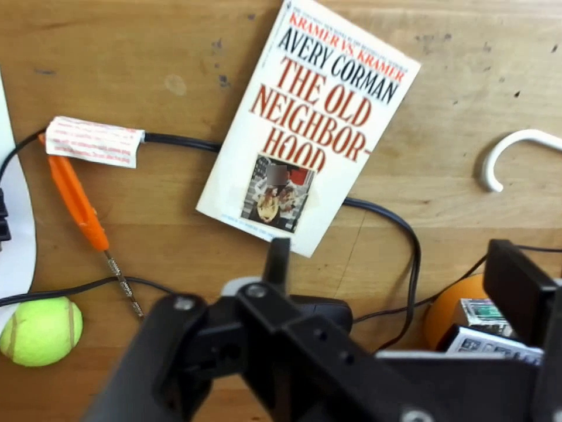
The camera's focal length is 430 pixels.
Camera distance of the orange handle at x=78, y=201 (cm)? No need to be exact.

34 cm, roughly.

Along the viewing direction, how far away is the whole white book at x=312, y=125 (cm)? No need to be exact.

Around 33 cm.

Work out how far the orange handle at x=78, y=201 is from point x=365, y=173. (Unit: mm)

Estimated: 230 mm.

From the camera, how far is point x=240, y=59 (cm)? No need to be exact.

Depth: 32 cm.

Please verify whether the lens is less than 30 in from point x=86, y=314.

Yes

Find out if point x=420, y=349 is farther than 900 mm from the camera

No

